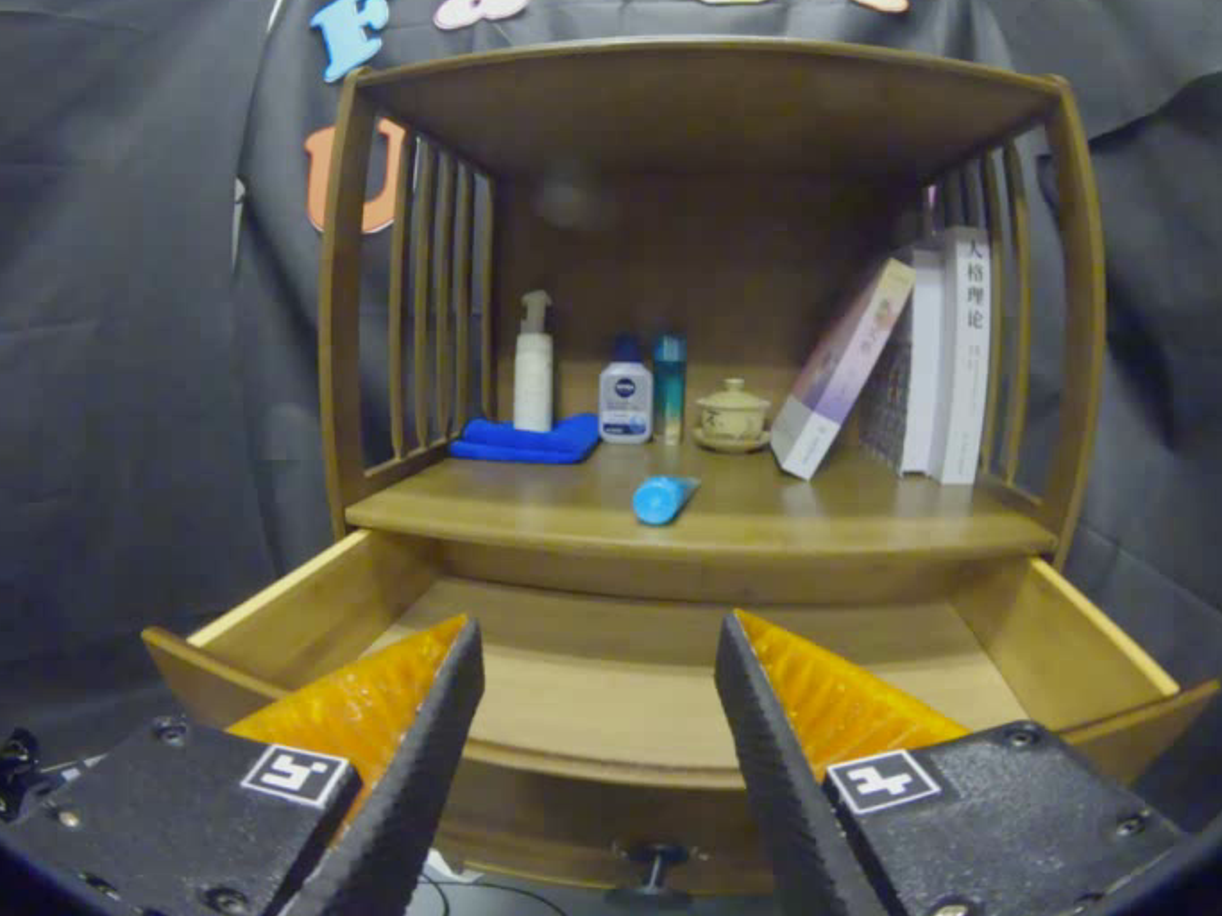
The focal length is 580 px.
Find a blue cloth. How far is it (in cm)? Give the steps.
Location: (485, 444)
Opposite edges: (451, 445), (596, 438)
Apparent span = √((596 - 451)² + (445 - 438)²) = 145 px
Real span ≈ 15.2 cm
Depth = focal length × real span / apparent span = 580 × 15.2 / 145 = 60.8 cm
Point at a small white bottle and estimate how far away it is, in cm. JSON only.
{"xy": [628, 390], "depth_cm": 64.6}
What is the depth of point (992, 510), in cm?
38.0
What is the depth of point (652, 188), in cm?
65.2
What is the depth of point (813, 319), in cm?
64.9
